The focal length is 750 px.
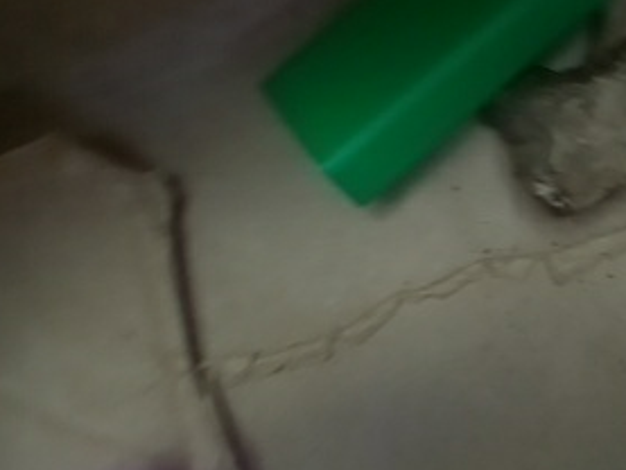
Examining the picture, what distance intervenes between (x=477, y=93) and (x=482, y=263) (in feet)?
0.12

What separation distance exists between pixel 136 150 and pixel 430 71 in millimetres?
67

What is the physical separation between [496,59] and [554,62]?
12 millimetres

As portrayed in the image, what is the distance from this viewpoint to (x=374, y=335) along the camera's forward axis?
153 millimetres

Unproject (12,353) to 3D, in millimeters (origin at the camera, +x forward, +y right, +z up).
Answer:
(163, -63, -25)

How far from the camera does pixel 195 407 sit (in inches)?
6.24

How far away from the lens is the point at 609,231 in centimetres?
14.2

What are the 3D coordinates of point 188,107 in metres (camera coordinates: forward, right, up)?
(0.156, -0.025, 0.026)

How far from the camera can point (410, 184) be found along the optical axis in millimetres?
149

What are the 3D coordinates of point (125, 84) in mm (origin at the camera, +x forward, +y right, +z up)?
(156, -37, 30)

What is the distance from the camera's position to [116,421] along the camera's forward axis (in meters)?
0.16

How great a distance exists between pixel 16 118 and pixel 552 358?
0.12m

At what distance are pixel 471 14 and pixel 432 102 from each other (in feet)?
0.05

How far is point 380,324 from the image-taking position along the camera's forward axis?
153mm

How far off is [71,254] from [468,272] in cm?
8.2

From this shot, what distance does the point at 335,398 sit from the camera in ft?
0.51

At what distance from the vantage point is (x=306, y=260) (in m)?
0.15

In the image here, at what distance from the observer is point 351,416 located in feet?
0.50
